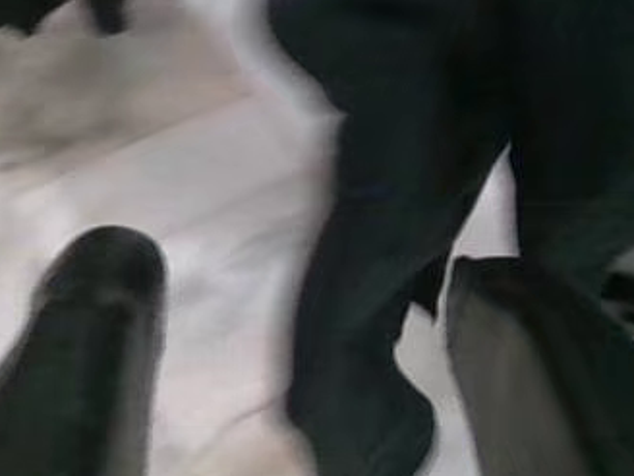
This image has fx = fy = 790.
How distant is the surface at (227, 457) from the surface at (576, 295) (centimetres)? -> 79.5 cm.
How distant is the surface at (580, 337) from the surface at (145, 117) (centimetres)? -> 90.2 cm.
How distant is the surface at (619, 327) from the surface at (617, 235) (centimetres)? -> 13.1 cm.
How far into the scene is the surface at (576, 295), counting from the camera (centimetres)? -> 8.5 cm.
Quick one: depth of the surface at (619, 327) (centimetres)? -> 8.0 cm.
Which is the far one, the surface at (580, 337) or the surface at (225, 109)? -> The surface at (225, 109).
